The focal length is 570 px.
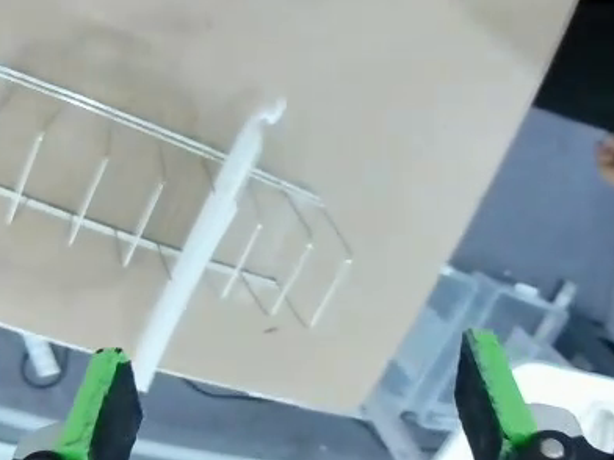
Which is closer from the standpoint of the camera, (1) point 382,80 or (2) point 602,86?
(1) point 382,80

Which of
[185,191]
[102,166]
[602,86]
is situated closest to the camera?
[102,166]

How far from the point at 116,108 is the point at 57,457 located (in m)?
0.36

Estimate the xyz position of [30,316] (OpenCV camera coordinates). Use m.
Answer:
(-0.238, 0.076, 0.450)

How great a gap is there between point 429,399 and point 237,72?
161.6cm

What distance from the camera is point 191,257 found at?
0.969 feet

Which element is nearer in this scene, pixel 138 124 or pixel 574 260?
pixel 138 124

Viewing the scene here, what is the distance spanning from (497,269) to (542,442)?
1.79m

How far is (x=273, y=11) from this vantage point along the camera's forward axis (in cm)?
41.6

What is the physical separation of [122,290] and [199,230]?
206mm

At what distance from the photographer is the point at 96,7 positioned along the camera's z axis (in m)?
0.38

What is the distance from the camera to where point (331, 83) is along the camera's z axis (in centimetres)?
45.3

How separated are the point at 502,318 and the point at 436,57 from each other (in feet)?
5.01

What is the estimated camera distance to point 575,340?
1868mm

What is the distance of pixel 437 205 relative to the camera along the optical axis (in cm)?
53.1

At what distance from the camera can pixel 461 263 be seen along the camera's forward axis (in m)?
1.73

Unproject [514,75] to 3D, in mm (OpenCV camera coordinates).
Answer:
(197, -145, 502)

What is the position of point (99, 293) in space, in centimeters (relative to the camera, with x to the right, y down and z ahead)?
(-17.6, 5.4, 46.3)

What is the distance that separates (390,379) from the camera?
1.75 m

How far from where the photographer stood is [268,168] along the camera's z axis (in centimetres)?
46.6

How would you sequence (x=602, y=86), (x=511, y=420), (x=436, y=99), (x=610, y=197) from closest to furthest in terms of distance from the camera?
1. (x=511, y=420)
2. (x=436, y=99)
3. (x=602, y=86)
4. (x=610, y=197)

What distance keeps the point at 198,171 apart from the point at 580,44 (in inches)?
18.25

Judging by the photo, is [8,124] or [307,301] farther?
[307,301]
